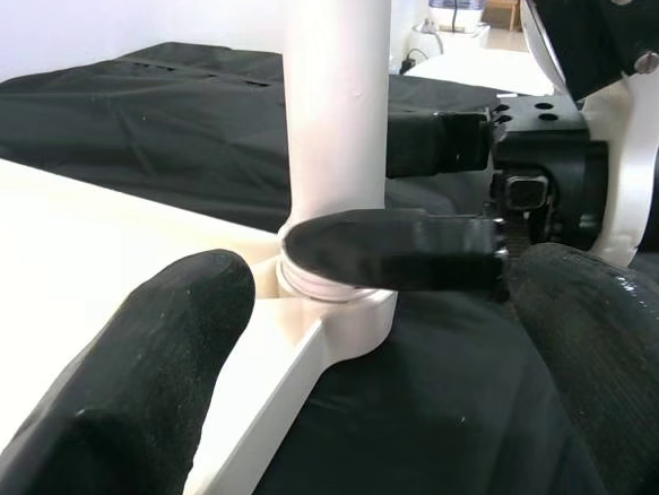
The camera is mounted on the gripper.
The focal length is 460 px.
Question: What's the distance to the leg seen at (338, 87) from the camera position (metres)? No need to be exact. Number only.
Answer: 0.14

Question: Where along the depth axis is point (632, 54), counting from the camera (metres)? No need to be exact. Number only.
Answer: 0.11

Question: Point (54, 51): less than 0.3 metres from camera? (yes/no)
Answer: No

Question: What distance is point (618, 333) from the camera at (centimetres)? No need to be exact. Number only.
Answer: 7

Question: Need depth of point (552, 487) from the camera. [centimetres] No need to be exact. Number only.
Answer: 16

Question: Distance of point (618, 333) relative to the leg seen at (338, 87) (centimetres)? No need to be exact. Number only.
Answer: 10

